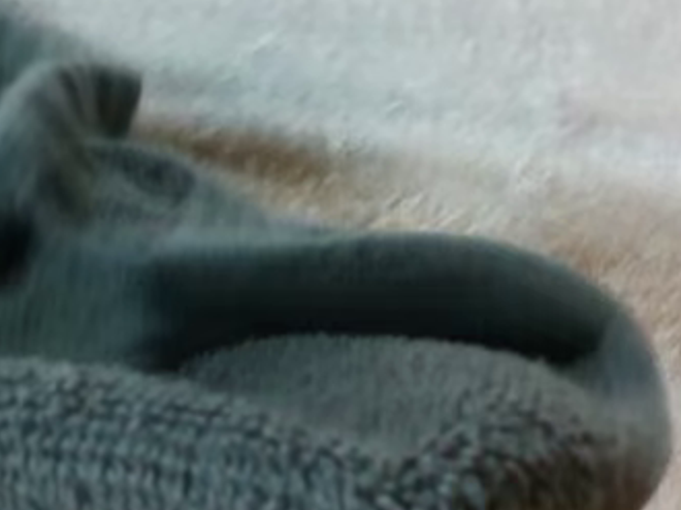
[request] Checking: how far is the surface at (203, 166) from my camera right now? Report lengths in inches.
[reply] 13.3
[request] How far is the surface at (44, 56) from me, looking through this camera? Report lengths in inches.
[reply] 13.5
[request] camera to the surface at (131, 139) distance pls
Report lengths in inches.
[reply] 13.4
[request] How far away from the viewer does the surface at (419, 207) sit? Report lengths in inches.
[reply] 13.0
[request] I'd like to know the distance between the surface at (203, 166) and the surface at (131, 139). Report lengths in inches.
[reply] 0.8
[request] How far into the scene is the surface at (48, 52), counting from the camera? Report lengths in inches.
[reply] 13.6
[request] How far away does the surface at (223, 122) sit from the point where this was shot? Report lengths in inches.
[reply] 13.5
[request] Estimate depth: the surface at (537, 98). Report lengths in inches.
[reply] 12.8
